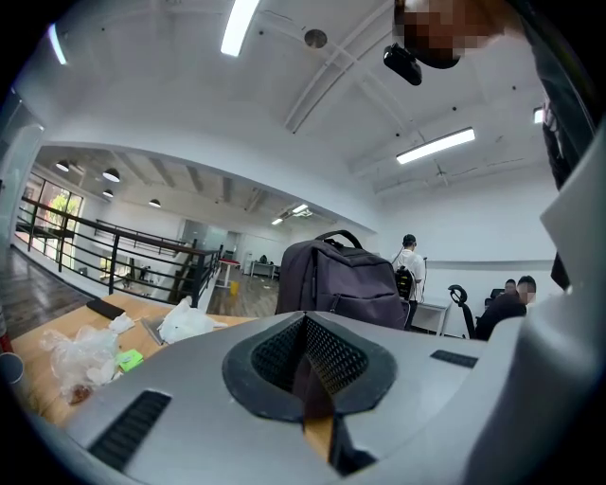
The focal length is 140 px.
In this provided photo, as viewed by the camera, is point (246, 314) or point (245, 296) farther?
point (245, 296)

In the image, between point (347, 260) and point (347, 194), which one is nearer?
point (347, 260)

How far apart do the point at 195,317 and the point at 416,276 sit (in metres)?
2.05

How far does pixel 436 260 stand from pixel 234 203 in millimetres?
6367

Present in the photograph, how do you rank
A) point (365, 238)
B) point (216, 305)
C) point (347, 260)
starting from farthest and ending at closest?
point (365, 238), point (216, 305), point (347, 260)

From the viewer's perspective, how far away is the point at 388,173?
279.9 centimetres

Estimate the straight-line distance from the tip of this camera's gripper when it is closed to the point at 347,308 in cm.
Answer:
14.0

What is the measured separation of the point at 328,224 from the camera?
4.91 metres

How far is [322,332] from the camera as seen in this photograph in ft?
0.26

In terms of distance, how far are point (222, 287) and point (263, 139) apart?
352.5cm

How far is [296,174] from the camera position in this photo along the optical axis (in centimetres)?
234.6

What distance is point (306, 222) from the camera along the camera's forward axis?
5222 mm

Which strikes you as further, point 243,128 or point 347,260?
point 243,128

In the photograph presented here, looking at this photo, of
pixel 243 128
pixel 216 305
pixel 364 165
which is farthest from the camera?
pixel 364 165

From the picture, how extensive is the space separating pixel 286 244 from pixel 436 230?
465.4cm

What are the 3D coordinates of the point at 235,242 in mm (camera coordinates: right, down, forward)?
(-2637, 33, 5247)

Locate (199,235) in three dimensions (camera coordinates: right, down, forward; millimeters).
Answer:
(-3904, -253, 4694)

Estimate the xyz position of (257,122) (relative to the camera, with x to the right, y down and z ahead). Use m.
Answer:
(-0.789, -2.041, 1.964)

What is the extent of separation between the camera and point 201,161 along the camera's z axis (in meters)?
1.59

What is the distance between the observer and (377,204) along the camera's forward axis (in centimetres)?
344.3

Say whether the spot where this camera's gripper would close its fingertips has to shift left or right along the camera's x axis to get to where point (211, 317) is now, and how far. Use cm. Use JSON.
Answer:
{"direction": "left", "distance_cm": 44.0}

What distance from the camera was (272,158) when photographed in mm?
2129

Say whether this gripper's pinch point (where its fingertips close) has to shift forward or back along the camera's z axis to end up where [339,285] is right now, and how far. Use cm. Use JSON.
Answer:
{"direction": "forward", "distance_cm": 15.1}

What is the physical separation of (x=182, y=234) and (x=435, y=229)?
7564 millimetres

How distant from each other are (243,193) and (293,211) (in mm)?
1933

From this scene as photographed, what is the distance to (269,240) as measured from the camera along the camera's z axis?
5.58m

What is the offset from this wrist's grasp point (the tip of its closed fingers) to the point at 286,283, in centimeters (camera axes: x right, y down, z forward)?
(-4.0, 2.6, 15.5)
